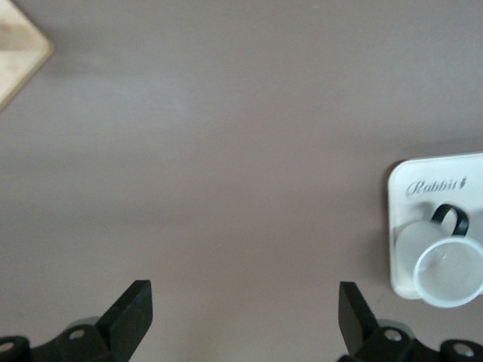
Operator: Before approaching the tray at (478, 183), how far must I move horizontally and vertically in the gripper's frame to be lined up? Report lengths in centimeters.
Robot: 32.3 cm right and 3.0 cm up
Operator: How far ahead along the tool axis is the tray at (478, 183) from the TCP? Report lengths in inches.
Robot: 11.9 in
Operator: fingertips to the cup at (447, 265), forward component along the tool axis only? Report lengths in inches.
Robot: 12.0 in
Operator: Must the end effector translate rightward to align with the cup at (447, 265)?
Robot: yep
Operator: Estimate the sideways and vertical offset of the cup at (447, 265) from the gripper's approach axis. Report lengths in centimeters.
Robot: 28.6 cm right and 9.7 cm down
